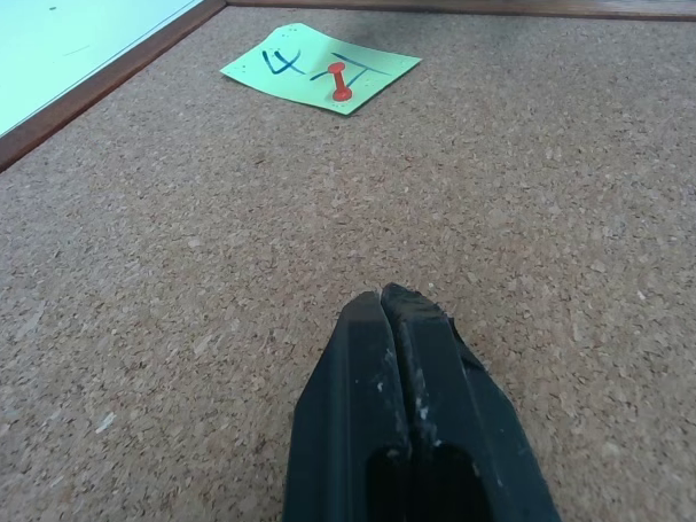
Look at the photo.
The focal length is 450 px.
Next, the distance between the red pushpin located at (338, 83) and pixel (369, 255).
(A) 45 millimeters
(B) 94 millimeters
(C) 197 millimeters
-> (B) 94 millimeters
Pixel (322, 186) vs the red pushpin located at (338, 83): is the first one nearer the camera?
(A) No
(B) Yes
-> (B) Yes
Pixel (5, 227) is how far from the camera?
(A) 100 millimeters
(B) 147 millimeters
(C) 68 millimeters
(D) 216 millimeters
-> (B) 147 millimeters
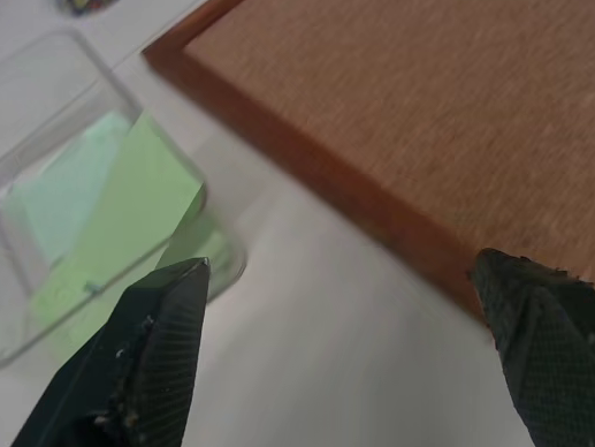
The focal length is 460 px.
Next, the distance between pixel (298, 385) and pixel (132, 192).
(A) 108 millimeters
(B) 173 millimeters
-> (A) 108 millimeters
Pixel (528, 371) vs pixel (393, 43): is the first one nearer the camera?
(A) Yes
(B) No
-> (A) Yes
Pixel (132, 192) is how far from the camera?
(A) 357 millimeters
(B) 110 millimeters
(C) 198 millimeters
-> (C) 198 millimeters
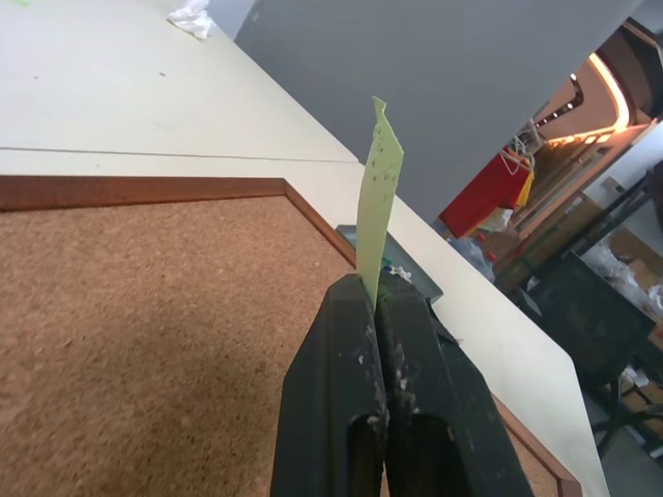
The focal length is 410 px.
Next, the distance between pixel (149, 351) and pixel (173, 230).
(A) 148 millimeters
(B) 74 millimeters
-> (B) 74 millimeters
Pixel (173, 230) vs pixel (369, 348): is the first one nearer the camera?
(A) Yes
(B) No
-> (B) No
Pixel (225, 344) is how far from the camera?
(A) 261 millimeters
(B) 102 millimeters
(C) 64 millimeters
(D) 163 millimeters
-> (D) 163 millimeters
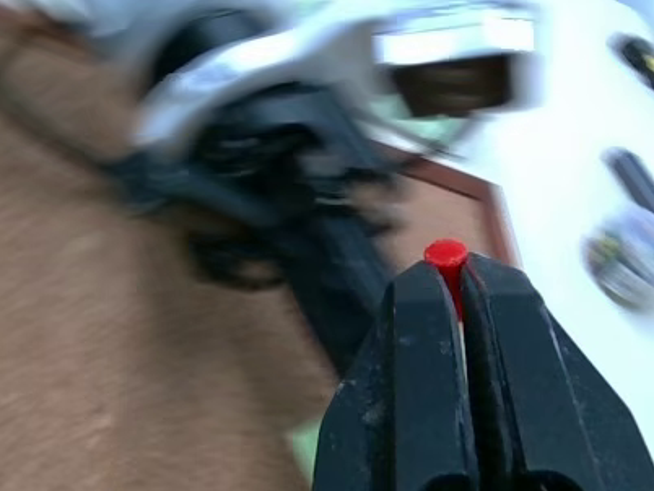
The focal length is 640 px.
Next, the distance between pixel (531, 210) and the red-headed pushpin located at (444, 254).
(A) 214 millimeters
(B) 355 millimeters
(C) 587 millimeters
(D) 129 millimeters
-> (B) 355 millimeters
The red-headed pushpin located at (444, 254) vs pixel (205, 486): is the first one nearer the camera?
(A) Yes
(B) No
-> (A) Yes
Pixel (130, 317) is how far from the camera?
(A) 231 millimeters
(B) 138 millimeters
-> (A) 231 millimeters
